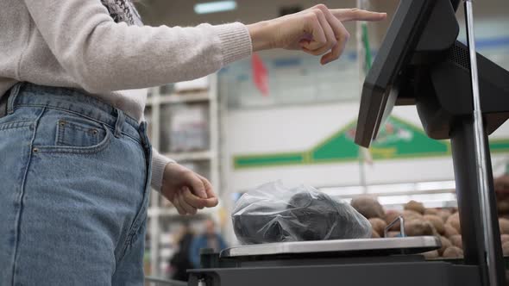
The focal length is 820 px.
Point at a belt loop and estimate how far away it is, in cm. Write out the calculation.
Pixel: (13, 97)
Edges: (8, 114), (17, 83)
Size in the image = √((17 - 8)² + (114 - 83)²) = 32 px
Physical size ≈ 4.9 cm
Distance = focal length · physical size / size in the image = 820 · 4.9 / 32 = 125.6 cm
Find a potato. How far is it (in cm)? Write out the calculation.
Pixel: (368, 207)
Edges: (352, 200), (385, 214)
Size in the image = √((385 - 352)² + (214 - 200)²) = 36 px
Physical size ≈ 8.5 cm
Distance = focal length · physical size / size in the image = 820 · 8.5 / 36 = 193.6 cm
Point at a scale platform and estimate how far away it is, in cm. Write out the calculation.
Pixel: (339, 248)
Edges: (222, 251), (441, 245)
Size in the image = √((441 - 222)² + (251 - 245)²) = 219 px
Physical size ≈ 32.2 cm
Distance = focal length · physical size / size in the image = 820 · 32.2 / 219 = 120.6 cm
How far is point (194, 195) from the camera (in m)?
1.61
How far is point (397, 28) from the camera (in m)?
1.25
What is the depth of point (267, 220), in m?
1.33
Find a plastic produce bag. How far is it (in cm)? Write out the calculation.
Pixel: (294, 215)
Edges: (234, 212), (370, 224)
Size in the image = √((370 - 234)² + (224 - 212)²) = 137 px
Physical size ≈ 22.0 cm
Distance = focal length · physical size / size in the image = 820 · 22.0 / 137 = 131.7 cm
